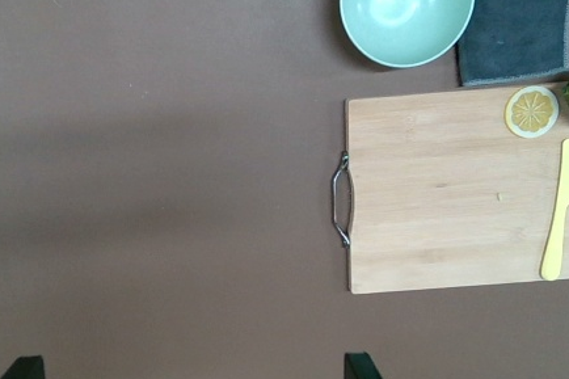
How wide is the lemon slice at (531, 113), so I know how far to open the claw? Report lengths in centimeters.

5.9cm

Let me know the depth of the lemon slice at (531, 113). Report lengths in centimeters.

56.1cm

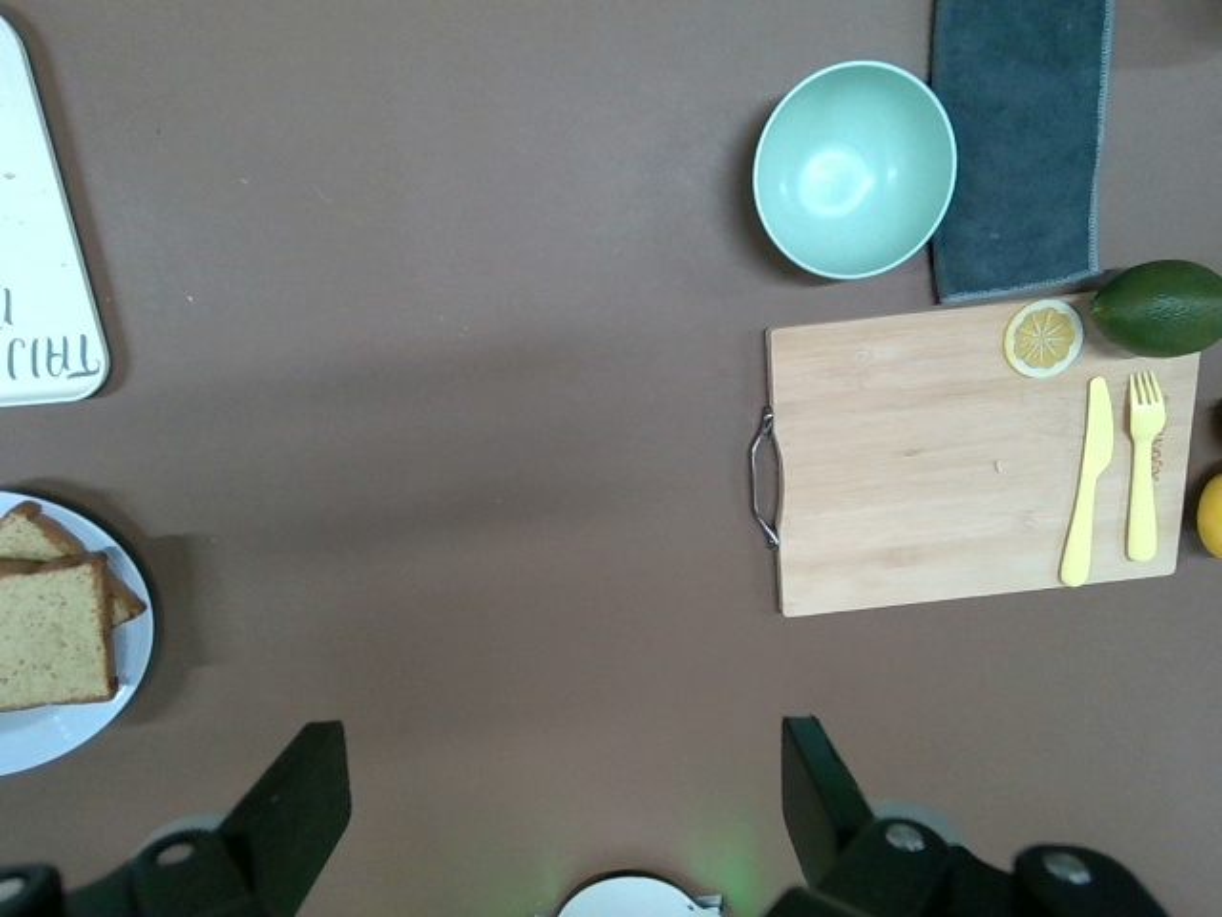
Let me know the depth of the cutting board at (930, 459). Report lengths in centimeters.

57.4cm

